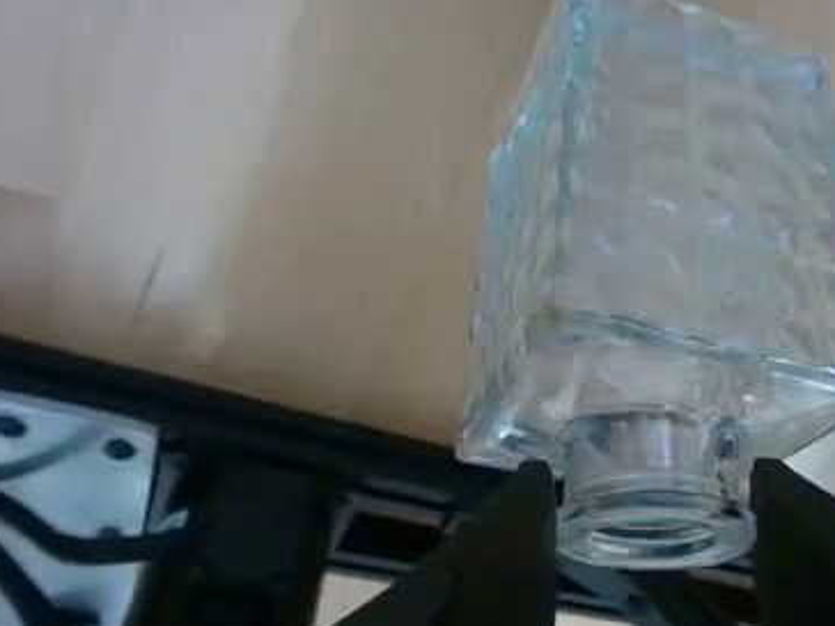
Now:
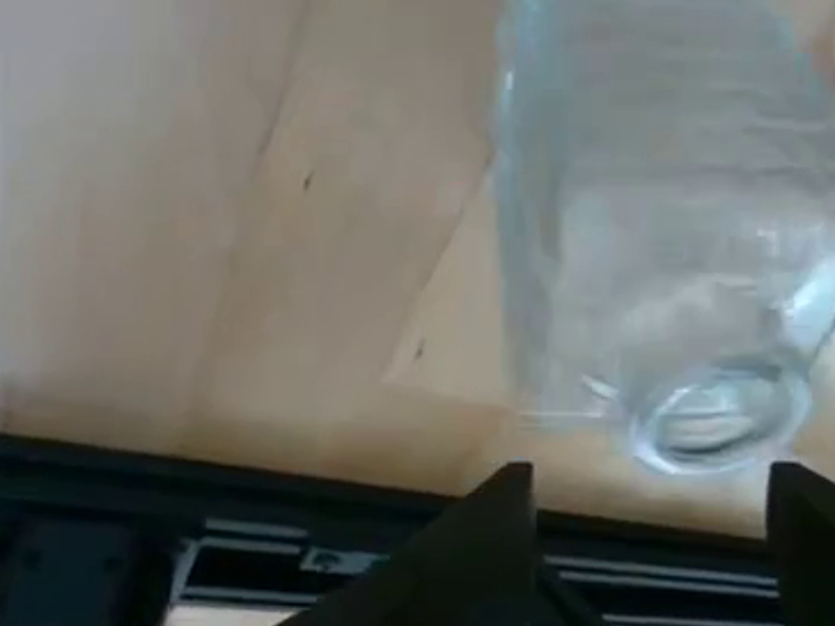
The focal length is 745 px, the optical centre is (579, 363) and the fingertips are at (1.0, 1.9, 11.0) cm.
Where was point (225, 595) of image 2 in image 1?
[370, 557]
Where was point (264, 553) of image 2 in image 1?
[411, 517]
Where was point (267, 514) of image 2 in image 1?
[420, 477]
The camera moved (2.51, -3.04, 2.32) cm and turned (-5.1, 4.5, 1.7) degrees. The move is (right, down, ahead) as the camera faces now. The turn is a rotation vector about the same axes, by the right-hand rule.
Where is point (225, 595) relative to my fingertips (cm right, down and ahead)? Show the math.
In image 1: (370, 557)
Lens distortion: small
Corrected for the turn = (370, 557) rotated by (5.1, -4.5, -1.7) degrees = (315, 498)
Parallax in y = 498 - 595 = -97 px
Pixels from centre = 498 - 363 = 135 px
Depth = (focal length · move down - pixels from centre · move ahead) / parallax = (745 · (-3.04) - 135 · 2.32) / (-97) = (-2264.8 - 313.2) / (-97) = -2578 / (-97) = 26.6 cm
Right of the camera = (x - centre x) · depth / focal length = (225 - 579) · 26.6 / 745 = -12.6 cm
Down from the camera = (y - centre y) · depth / focal length = (595 - 363) · 26.6 / 745 = 8.3 cm
Offset = (right, down, depth) - fingertips = (-12.6, 8.3, 26.6) - (1.0, 1.9, 11.0) = (-13.6, 6.4, 15.6) cm
Is that point where the fingertips would close? no
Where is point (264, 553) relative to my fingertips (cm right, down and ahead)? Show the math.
In image 1: (411, 517)
Lens distortion: small
Corrected for the turn = (411, 517) rotated by (5.1, -4.5, -1.7) degrees = (355, 457)
Parallax in y = 457 - 553 = -96 px
Pixels from centre = 457 - 363 = 94 px
Depth = (focal length · move down - pixels from centre · move ahead) / parallax = (745 · (-3.04) - 94 · 2.32) / (-96) = (-2264.8 - 218.08) / (-96) = -2482.88 / (-96) = 25.9 cm
Right of the camera = (x - centre x) · depth / focal length = (264 - 579) · 25.9 / 745 = -11.0 cm
Down from the camera = (y - centre y) · depth / focal length = (553 - 363) · 25.9 / 745 = 6.6 cm
Offset = (right, down, depth) - fingertips = (-11.0, 6.6, 25.9) - (1.0, 1.9, 11.0) = (-12.0, 4.7, 14.9) cm
Is that point where the fingertips would close? no
